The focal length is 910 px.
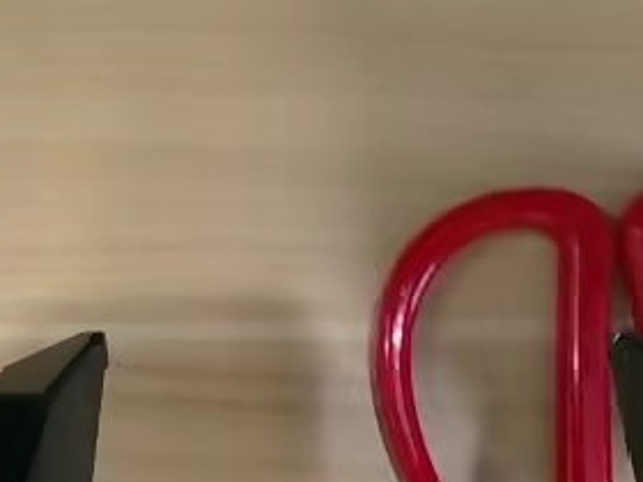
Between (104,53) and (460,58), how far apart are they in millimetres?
69

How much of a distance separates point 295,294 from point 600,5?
81 mm

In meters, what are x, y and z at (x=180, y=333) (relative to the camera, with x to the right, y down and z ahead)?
(-0.027, 0.018, 0.172)

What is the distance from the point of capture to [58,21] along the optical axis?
7.26 inches

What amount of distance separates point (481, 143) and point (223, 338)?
0.201 ft

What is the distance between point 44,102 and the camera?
18.1 centimetres

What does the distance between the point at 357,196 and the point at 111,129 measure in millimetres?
49

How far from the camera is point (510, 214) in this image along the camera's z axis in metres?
0.17

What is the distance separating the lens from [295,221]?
0.17m

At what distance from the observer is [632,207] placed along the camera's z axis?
16.9 cm

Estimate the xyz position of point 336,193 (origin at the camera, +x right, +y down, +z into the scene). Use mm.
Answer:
(3, -9, 174)

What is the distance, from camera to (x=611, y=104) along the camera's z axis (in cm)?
17.5

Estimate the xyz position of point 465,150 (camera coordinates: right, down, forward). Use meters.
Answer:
(0.027, -0.017, 0.174)

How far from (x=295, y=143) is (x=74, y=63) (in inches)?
1.83

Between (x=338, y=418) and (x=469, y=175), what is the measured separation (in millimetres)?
52

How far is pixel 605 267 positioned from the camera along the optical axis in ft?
0.55

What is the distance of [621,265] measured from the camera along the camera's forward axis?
0.17 metres

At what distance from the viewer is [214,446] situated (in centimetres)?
16.8
